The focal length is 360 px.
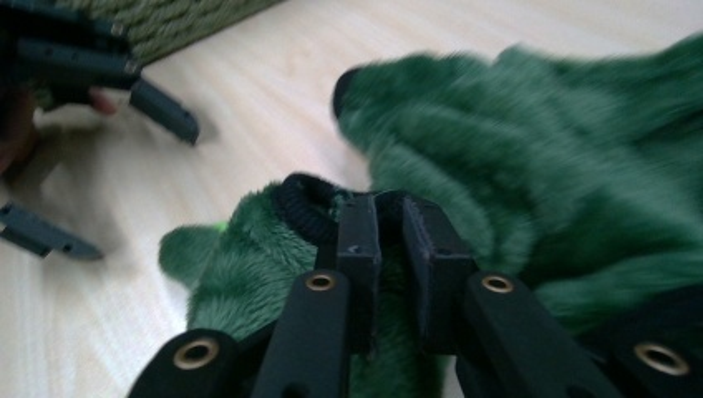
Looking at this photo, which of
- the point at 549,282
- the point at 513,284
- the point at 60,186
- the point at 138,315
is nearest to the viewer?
the point at 513,284

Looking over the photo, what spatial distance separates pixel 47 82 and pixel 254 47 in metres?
0.13

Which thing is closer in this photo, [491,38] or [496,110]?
[496,110]

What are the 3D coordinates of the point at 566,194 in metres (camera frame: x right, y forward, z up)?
(0.062, 0.104, 0.001)

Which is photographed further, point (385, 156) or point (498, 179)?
point (385, 156)

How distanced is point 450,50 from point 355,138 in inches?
4.64

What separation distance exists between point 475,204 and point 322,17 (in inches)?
9.20

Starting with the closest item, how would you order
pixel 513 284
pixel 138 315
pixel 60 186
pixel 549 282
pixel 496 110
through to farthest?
pixel 513 284 < pixel 549 282 < pixel 496 110 < pixel 138 315 < pixel 60 186

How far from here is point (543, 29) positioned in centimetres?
23.7

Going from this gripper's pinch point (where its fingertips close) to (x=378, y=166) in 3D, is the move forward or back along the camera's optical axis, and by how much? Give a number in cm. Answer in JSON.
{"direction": "forward", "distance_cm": 2.2}

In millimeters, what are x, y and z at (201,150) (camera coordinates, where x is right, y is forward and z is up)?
(-90, 216, 29)

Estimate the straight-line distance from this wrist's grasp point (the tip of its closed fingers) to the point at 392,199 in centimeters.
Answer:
0.7

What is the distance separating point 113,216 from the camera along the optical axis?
196mm

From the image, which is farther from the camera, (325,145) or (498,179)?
(325,145)

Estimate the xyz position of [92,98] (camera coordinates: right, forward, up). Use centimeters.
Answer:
(-15.6, 21.5, 6.0)

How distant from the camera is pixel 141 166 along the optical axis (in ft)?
0.71

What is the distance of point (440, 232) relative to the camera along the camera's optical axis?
0.266ft

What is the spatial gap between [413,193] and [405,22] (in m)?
0.20

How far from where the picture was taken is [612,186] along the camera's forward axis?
9.2cm

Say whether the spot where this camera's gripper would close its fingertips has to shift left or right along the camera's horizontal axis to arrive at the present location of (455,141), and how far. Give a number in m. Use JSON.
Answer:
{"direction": "right", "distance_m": 0.024}

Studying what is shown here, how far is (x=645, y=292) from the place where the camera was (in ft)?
0.26

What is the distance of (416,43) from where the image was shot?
0.806ft

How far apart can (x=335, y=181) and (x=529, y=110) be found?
0.10 m

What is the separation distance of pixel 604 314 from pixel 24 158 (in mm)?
311

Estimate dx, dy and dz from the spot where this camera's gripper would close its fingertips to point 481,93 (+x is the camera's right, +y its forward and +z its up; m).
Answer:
(0.040, 0.021, 0.046)

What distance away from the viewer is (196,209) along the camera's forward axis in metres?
0.19

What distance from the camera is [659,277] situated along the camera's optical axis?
0.08 meters
